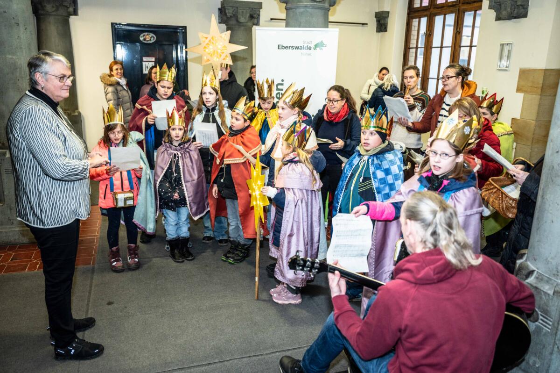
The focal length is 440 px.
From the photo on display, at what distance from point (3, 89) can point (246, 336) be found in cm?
339

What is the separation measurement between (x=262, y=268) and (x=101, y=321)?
1.47m

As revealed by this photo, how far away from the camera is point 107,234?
13.2 feet

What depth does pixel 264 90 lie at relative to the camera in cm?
491

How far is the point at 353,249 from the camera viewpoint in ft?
8.26

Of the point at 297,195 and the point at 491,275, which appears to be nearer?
the point at 491,275

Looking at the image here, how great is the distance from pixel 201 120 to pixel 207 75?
458mm

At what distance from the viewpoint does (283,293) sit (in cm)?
362

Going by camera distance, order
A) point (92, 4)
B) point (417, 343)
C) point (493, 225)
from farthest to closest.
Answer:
point (92, 4), point (493, 225), point (417, 343)

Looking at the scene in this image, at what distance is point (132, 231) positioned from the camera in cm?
411

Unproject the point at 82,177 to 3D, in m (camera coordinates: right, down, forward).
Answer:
(-1.14, -0.05, 2.56)

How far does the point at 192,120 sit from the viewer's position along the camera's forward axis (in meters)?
4.45

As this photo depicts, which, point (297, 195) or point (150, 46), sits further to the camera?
point (150, 46)

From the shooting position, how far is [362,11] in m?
9.65

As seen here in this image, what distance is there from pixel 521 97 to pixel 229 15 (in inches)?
206

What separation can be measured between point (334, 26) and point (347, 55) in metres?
0.72

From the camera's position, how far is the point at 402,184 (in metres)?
3.11

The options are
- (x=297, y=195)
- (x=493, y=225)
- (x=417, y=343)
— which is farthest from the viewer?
(x=493, y=225)

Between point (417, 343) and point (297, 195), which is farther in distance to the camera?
point (297, 195)

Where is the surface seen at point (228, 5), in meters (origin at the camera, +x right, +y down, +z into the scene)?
(-0.96, -3.38, 8.32)

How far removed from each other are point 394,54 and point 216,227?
254 inches

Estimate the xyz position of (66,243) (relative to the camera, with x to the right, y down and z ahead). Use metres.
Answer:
(-1.27, 0.34, 2.64)

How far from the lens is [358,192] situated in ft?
10.9
